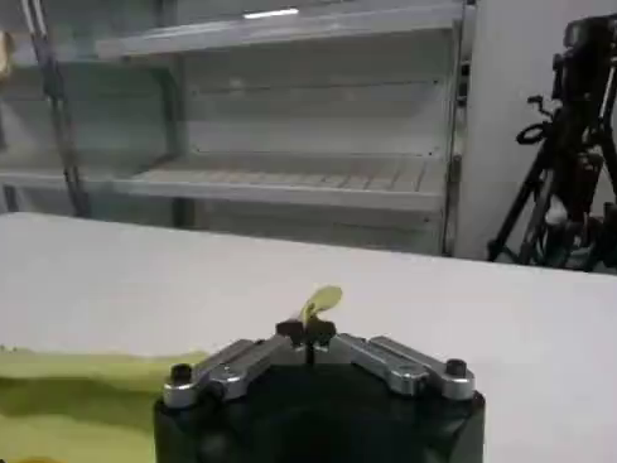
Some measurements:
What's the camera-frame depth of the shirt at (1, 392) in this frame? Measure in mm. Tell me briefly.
Its depth is about 270 millimetres.

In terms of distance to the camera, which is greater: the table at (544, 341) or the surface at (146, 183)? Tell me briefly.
The surface at (146, 183) is further away.

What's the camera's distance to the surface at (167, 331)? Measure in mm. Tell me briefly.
Somewhere near 357 millimetres.

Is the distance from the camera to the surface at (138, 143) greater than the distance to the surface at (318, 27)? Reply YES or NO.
YES

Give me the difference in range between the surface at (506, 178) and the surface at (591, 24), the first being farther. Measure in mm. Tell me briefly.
The surface at (506, 178) sits 507 millimetres further back.

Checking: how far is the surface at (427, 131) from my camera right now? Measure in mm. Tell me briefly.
It's about 1197 millimetres away.

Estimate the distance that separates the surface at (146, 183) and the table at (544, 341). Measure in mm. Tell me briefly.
Somewhere around 1060 millimetres.

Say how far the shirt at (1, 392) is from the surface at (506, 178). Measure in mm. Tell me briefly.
That's roughly 1330 millimetres.

